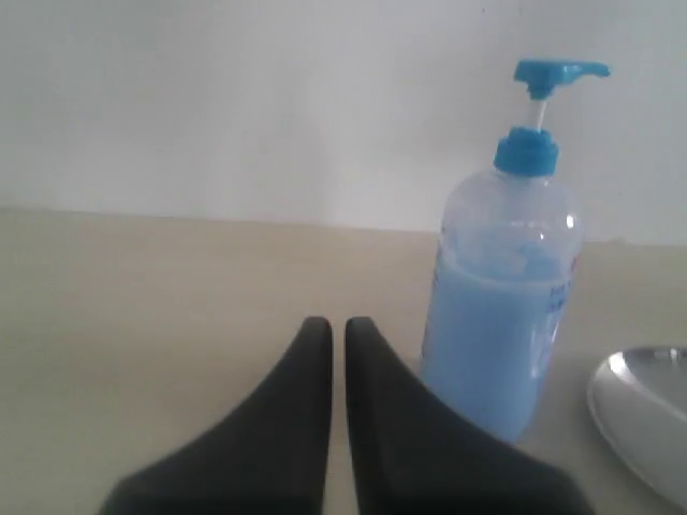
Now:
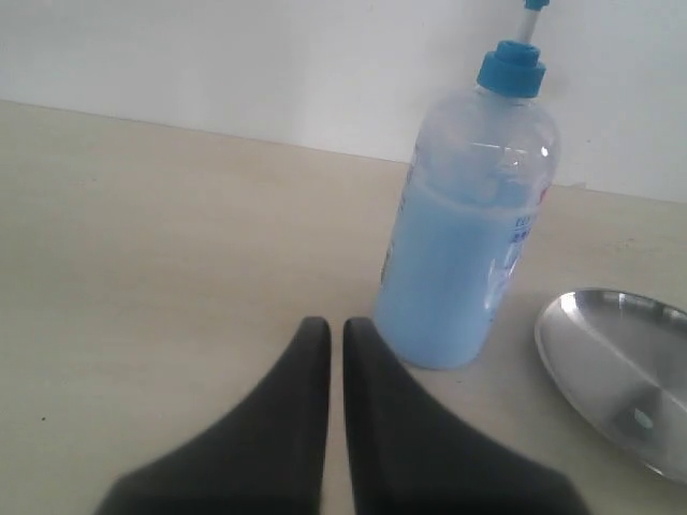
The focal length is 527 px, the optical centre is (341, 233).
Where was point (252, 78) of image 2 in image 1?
[286, 167]
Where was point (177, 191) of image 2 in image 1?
[223, 280]
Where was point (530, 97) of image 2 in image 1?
[547, 175]
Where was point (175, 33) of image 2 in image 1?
[214, 135]
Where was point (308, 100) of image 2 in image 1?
[339, 181]
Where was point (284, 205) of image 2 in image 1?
[324, 284]
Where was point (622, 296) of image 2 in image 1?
[674, 353]
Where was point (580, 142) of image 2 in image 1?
[610, 196]
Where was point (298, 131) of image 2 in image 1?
[332, 211]
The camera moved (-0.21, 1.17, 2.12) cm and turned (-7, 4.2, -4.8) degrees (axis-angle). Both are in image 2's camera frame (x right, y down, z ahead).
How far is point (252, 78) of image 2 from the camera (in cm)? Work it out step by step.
In image 1: (286, 167)
Lens distortion: small
Corrected for the turn = (286, 167) rotated by (7, -4.2, 4.8) degrees = (253, 93)
Shift in y = 93 - 78 = 15 px
Pixels from centre = 93 - 233 = -140 px
Depth = (focal length · move down - pixels from centre · move ahead) / shift = (527 · 1.17 - (-140) · 2.12) / 15 = (616.59 - (-296.8)) / 15 = 913.39 / 15 = 60.9 cm
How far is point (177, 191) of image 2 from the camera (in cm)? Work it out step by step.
In image 1: (223, 280)
Lens distortion: small
Corrected for the turn = (223, 280) rotated by (7, -4.2, 4.8) degrees = (181, 204)
Shift in y = 204 - 191 = 13 px
Pixels from centre = 204 - 233 = -29 px
Depth = (focal length · move down - pixels from centre · move ahead) / shift = (527 · 1.17 - (-29) · 2.12) / 13 = (616.59 - (-61.48)) / 13 = 678.07 / 13 = 52.2 cm
